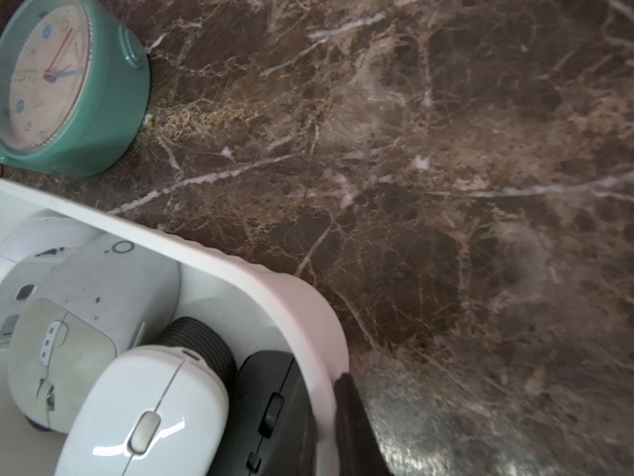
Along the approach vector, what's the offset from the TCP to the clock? The clock is 14.9 centimetres ahead.
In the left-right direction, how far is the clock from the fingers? Roughly 17.7 centimetres left for the clock.
